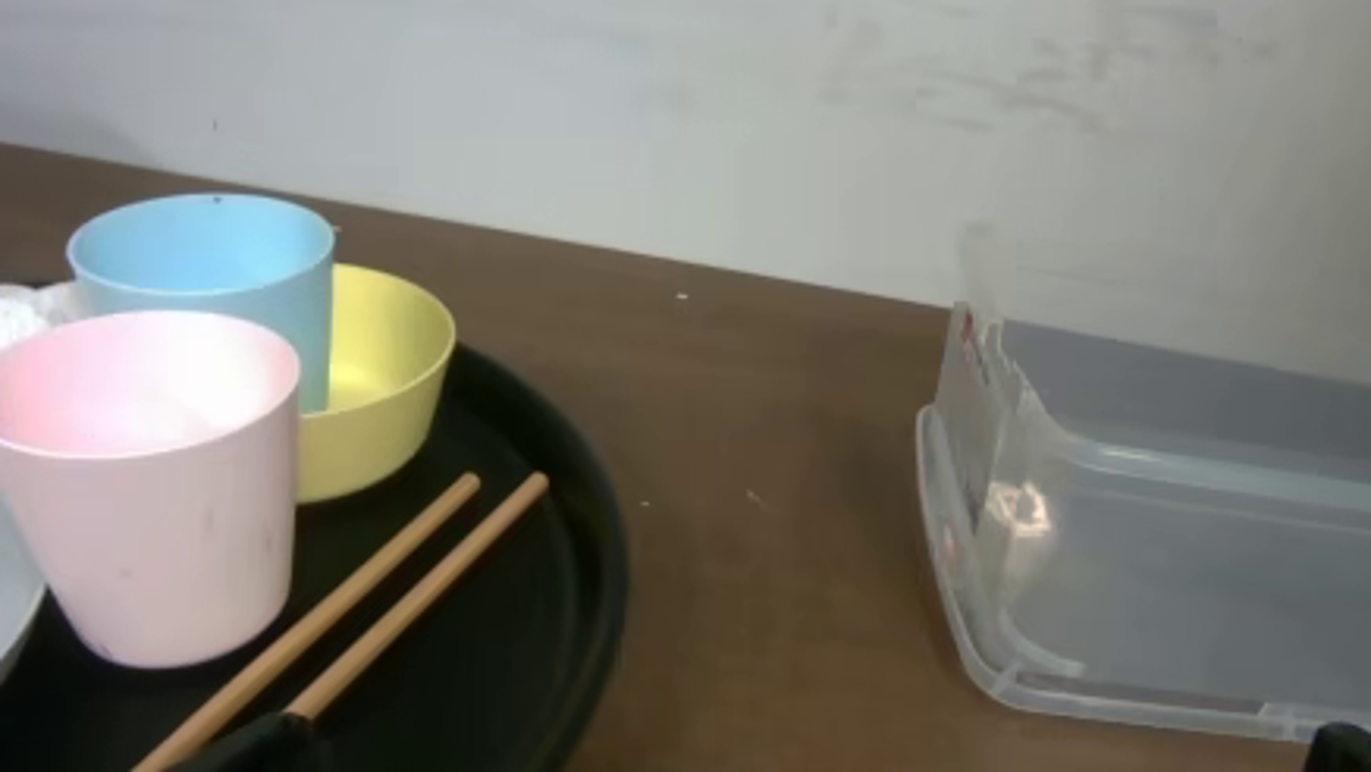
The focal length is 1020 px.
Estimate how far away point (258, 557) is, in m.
0.286
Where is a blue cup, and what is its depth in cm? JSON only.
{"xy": [227, 255], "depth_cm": 36.1}
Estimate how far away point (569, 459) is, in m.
0.384
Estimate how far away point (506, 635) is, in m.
0.325
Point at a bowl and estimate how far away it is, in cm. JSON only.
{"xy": [393, 321], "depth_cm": 41.3}
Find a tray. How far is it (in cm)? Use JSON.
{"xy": [450, 732], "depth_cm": 28.9}
